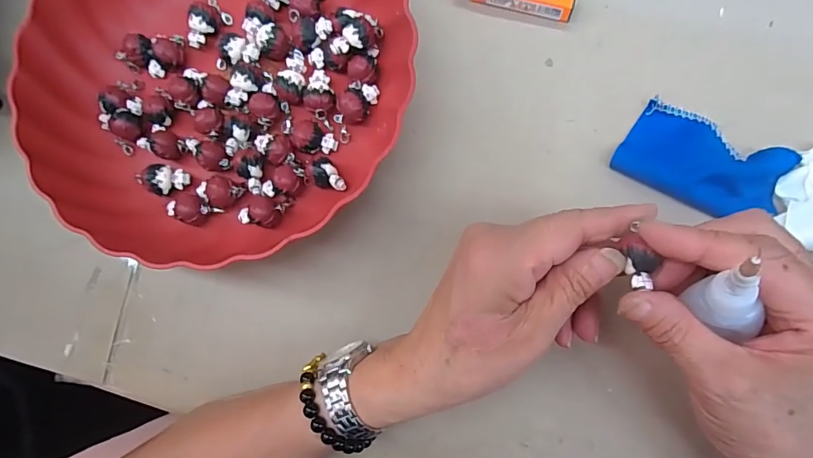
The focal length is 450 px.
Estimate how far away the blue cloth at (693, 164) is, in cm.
28.2
